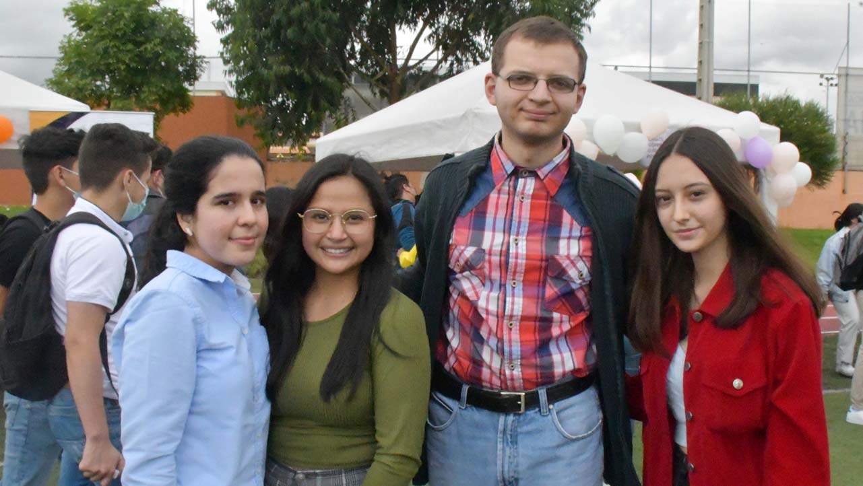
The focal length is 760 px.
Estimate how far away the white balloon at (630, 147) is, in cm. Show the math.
Edges: (618, 148), (648, 148)
Actual size ~ 23.0 cm
Apparent size = 648 - 618 = 30 px
Depth = focal length * actual size / apparent size = 760 * 23.0 / 30 = 582.7 cm
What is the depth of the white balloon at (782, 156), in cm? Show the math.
Edges: (784, 141), (784, 173)
Actual size ~ 26.6 cm
Apparent size = 173 - 141 = 32 px
Depth = focal length * actual size / apparent size = 760 * 26.6 / 32 = 631.8 cm
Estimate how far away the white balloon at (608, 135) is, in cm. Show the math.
Edges: (608, 114), (608, 155)
Actual size ~ 30.8 cm
Apparent size = 155 - 114 = 41 px
Depth = focal length * actual size / apparent size = 760 * 30.8 / 41 = 570.9 cm
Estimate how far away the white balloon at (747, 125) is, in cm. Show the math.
Edges: (747, 110), (747, 140)
Actual size ~ 24.0 cm
Apparent size = 140 - 110 = 30 px
Depth = focal length * actual size / apparent size = 760 * 24.0 / 30 = 608.0 cm
